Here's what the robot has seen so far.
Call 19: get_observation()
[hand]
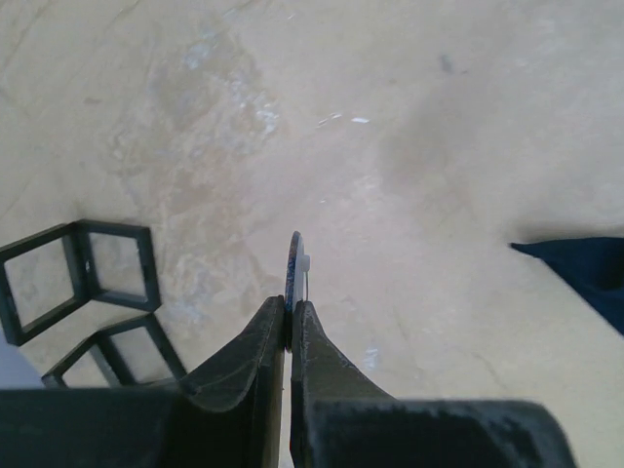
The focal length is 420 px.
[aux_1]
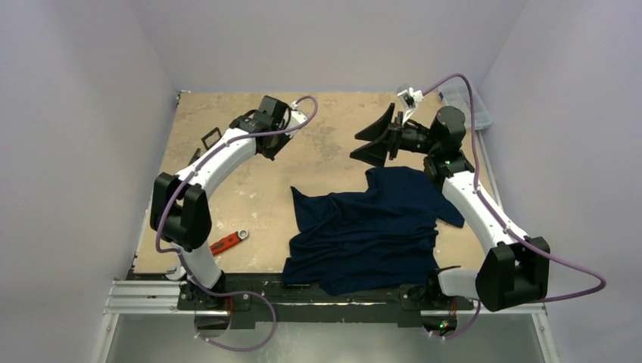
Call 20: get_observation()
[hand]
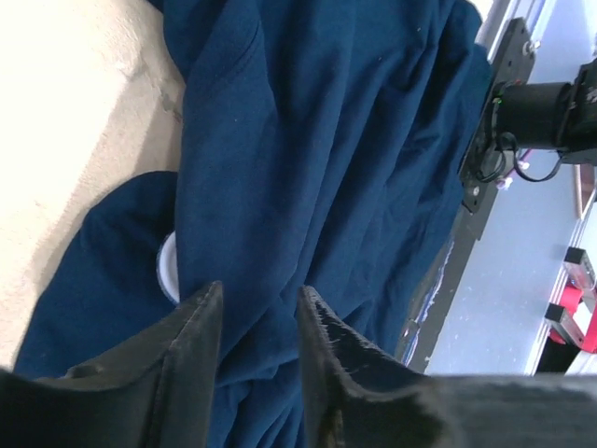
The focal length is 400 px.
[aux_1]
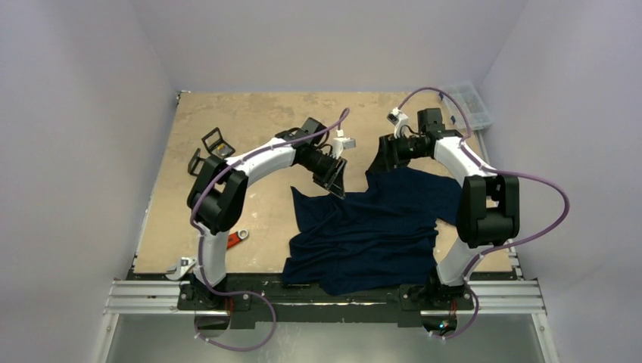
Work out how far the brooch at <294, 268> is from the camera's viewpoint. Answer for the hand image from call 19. 14.2 centimetres.
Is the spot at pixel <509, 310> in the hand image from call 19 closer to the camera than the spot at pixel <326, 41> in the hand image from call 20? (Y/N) N.
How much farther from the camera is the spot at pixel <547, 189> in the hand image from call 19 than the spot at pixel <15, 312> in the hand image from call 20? 6.1 centimetres.
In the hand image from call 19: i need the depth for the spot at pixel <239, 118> 26.5 centimetres.
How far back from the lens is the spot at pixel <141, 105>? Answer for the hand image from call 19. 28.5 centimetres.
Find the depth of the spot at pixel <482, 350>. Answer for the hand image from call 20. 54.8 centimetres.
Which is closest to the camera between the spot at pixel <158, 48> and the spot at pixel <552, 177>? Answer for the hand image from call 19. The spot at pixel <552, 177>.
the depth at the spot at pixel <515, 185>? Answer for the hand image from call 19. 22.7 centimetres.
